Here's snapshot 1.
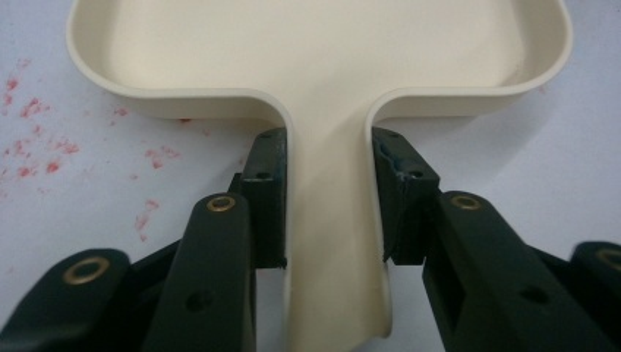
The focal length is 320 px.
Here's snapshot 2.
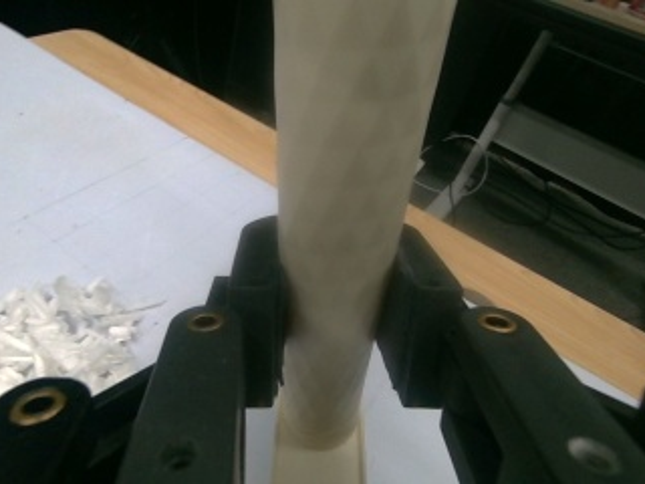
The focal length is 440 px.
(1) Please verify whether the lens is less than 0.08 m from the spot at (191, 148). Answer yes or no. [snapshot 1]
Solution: no
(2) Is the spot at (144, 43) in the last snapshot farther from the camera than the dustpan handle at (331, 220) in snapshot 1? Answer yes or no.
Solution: yes
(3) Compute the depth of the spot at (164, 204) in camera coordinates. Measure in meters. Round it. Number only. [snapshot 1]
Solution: 0.12
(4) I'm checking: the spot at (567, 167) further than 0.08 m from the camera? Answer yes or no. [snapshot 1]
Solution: yes
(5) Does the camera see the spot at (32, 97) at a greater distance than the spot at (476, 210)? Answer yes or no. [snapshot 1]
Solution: yes
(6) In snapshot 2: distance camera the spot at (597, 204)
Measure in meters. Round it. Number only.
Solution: 1.68
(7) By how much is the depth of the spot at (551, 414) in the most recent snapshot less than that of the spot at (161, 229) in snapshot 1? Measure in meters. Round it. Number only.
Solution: 0.06
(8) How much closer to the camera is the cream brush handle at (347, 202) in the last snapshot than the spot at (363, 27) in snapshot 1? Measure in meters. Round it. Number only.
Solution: 0.06
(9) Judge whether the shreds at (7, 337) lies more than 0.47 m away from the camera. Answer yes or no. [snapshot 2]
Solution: no
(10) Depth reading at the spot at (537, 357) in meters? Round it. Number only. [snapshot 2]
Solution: 0.07
